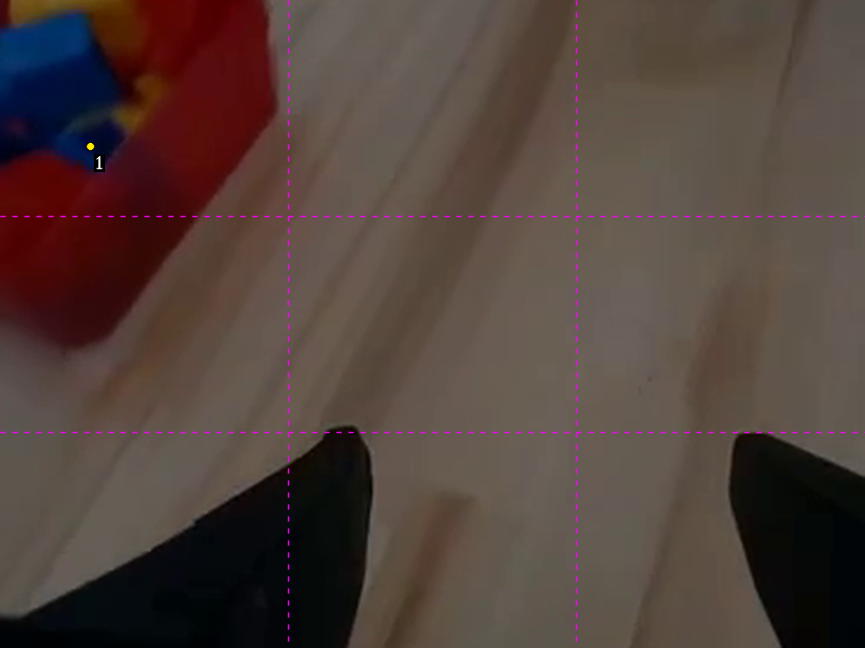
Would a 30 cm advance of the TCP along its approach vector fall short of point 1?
No
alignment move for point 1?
Move the gripper 17.9 cm left and 2.4 cm up.
